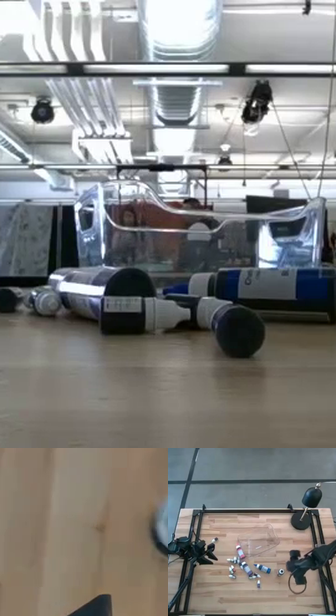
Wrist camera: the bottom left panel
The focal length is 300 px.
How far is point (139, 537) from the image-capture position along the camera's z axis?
0.234m

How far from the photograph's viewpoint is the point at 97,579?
0.780 feet

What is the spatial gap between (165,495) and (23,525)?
113mm

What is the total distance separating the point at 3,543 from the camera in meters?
0.257

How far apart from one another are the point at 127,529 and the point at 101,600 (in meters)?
0.143

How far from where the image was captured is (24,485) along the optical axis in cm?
25.9

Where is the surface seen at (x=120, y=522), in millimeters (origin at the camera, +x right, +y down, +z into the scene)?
(29, -8, 239)

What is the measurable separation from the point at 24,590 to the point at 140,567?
0.092 m

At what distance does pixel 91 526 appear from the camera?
24.3 cm

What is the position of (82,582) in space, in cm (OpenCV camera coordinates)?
(0.0, 4.0, 24.0)

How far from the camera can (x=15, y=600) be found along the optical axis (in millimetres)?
250

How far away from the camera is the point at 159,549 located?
0.754 ft

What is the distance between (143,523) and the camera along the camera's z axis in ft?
0.770

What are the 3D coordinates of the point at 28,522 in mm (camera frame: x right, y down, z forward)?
(-41, -7, 255)

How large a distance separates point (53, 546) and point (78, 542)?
0.063 feet

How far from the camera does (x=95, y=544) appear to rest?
0.791ft

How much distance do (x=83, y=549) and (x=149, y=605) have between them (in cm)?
6.7
